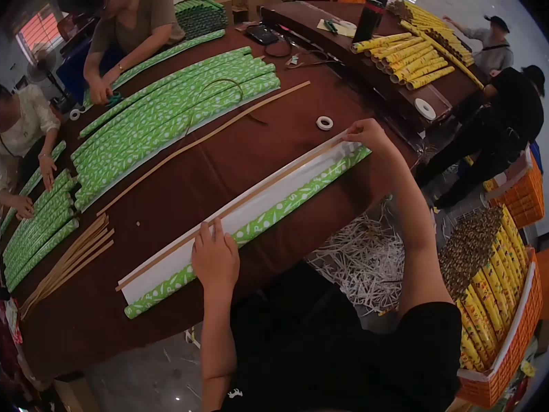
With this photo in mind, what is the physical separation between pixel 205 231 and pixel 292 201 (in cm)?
18.1

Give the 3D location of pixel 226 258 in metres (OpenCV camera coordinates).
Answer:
(-0.084, 0.092, 0.357)

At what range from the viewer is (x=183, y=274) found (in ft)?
1.184

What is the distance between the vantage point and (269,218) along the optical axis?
0.411 metres

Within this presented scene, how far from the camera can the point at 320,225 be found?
16.88 inches

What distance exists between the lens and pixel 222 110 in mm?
513

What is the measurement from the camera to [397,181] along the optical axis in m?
0.367

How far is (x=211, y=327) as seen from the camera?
31.3cm

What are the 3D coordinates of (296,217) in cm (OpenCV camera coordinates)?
(4.4, 2.2, 42.3)

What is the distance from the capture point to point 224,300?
0.334m

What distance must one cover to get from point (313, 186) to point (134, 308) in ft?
1.522

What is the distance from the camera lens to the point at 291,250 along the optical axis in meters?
0.416

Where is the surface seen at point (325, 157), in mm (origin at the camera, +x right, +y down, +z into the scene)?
(120, -115, 479)

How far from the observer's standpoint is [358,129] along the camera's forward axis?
43.7cm
